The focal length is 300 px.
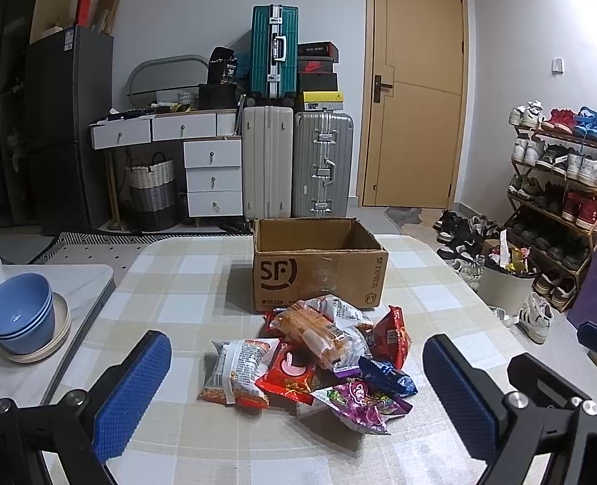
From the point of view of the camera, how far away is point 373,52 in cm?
239.9

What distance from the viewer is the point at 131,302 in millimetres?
520

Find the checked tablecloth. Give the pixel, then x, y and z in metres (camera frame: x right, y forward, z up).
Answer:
(256, 474), at (-0.046, 0.253, -0.249)

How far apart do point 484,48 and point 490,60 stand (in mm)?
186

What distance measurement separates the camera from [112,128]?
1.737 metres

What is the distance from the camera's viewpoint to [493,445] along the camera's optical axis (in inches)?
2.13

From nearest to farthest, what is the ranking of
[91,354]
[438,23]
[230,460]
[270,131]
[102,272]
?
[230,460] → [91,354] → [102,272] → [270,131] → [438,23]

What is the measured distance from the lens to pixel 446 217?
100.14 inches

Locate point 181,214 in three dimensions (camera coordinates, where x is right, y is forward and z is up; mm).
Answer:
(-912, 2248, 222)

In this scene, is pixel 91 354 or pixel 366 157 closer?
pixel 91 354

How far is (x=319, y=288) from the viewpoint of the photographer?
532 mm

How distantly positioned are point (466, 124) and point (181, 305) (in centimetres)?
340.2

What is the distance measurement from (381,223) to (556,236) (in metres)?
1.484

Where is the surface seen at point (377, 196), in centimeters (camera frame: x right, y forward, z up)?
(80.8, 300.3, 47.3)

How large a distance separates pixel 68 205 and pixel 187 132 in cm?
117.2

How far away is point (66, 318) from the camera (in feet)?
1.634

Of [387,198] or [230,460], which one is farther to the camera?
[387,198]

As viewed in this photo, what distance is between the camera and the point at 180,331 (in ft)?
1.516

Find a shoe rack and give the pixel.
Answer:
[556, 185]
